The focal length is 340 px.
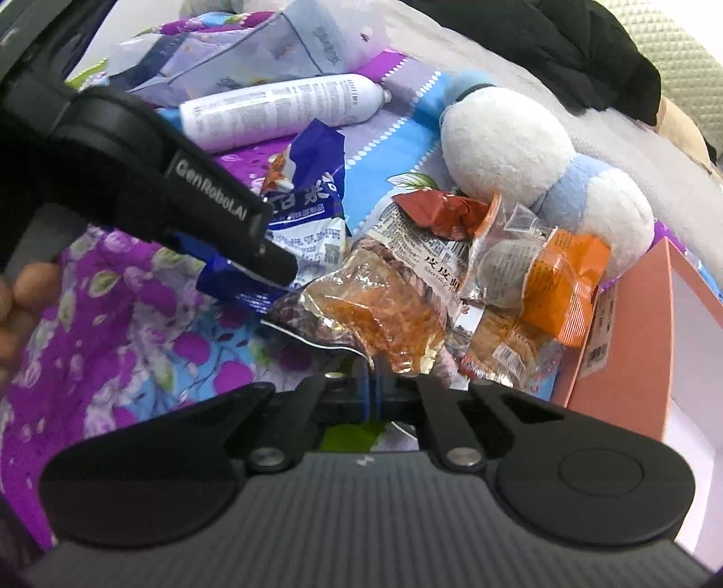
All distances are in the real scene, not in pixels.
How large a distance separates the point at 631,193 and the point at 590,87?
42.4cm

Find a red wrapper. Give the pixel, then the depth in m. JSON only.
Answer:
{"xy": [433, 211], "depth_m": 0.252}

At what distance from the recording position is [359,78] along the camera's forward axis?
1.048ft

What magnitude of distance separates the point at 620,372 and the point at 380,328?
149 millimetres

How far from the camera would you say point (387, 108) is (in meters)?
0.369

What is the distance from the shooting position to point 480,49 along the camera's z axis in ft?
1.460

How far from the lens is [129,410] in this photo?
15.2 centimetres

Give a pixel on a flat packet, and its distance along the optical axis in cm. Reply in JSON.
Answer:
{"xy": [501, 348], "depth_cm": 21.4}

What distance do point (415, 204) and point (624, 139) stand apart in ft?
1.629

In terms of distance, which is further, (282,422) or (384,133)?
(384,133)

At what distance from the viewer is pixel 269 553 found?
0.033m

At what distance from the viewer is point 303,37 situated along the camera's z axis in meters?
0.256

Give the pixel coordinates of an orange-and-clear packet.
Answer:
(542,276)

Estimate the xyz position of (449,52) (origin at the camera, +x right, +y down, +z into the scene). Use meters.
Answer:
(0.124, -0.343, 0.407)

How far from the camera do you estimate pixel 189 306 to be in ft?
0.648

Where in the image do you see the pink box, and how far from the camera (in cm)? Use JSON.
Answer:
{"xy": [632, 326], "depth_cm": 16.8}

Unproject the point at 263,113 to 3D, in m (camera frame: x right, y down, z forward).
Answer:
(-0.097, -0.158, 0.278)

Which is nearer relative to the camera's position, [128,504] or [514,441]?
[128,504]

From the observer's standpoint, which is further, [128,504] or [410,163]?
[410,163]

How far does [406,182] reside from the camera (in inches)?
12.17

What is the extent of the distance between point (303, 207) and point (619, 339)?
0.756 ft
